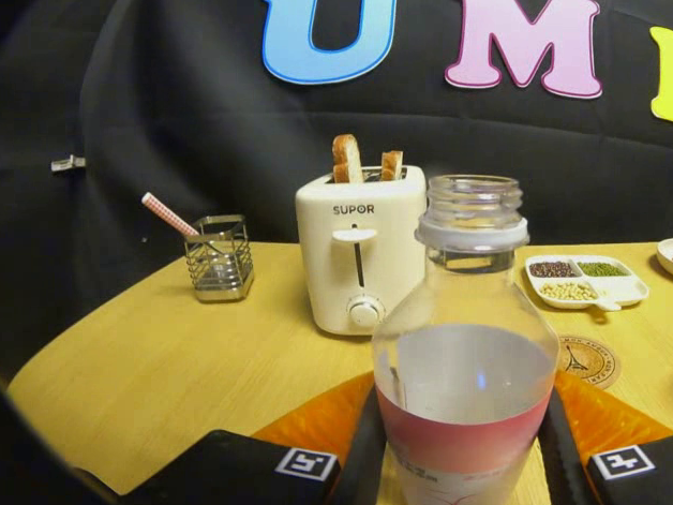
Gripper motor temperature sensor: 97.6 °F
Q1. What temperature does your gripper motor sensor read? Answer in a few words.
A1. 97.6 °F

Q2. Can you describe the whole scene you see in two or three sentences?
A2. I see a clear bottle with a pink and white label up close between my gripper's fingers. Behind it is a light wooden table with a toaster, a utensil holder on the left, and a divided white dish of beans or grains on the right. A black cloth with large colorful letters hangs in the background.

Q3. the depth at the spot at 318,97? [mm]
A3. 611

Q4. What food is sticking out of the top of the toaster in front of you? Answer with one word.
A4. Bread

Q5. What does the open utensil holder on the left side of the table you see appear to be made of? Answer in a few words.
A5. Shiny metal

